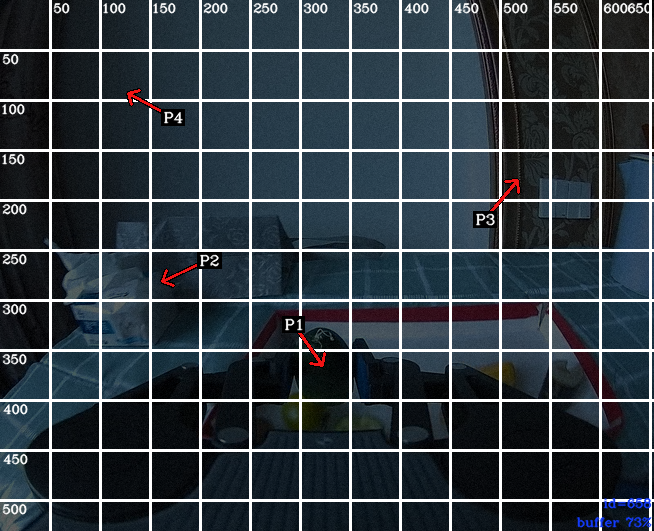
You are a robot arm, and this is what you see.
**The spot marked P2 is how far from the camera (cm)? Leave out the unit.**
38.1

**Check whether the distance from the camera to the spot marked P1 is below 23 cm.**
yep

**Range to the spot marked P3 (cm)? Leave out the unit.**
53.3

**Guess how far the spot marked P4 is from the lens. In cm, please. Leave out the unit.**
62.0

